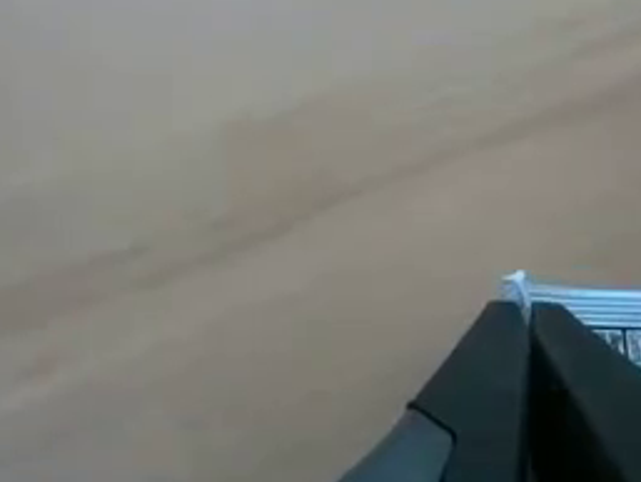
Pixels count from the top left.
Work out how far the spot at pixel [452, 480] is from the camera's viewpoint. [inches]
2.4
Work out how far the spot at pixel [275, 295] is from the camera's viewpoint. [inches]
5.2
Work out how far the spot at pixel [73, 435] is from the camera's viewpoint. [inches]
5.0
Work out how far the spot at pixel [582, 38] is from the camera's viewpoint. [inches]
5.6
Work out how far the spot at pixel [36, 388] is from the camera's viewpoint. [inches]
5.1
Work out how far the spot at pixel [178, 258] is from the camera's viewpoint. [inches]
5.3
